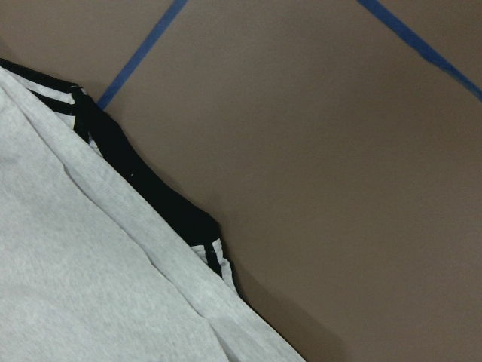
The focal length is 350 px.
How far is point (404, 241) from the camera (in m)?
0.284
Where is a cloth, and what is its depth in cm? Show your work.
Location: (64, 97)
Opposite edges: (33, 70), (222, 251)
Size in the image = sqrt((222 - 33)**2 + (251 - 70)**2) = 262 px
Real size ~ 25.2 cm
Depth = focal length * real size / size in the image = 350 * 25.2 / 262 = 33.7 cm
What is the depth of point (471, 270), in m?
0.276
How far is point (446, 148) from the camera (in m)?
0.276
